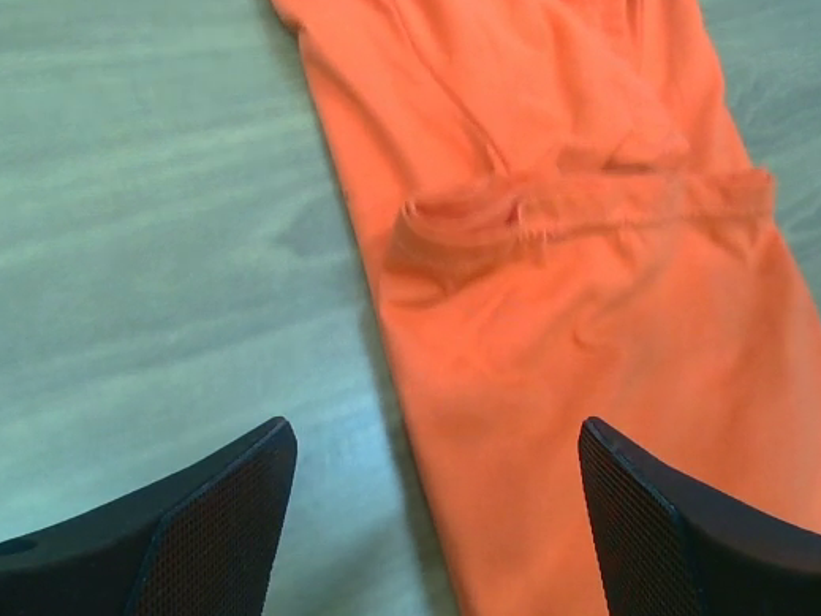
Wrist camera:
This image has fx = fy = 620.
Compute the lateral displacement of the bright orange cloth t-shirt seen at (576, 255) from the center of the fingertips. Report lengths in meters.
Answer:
Just about 0.052 m to the right.
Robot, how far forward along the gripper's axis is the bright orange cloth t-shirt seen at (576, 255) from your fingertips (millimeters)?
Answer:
Roughly 105 mm.
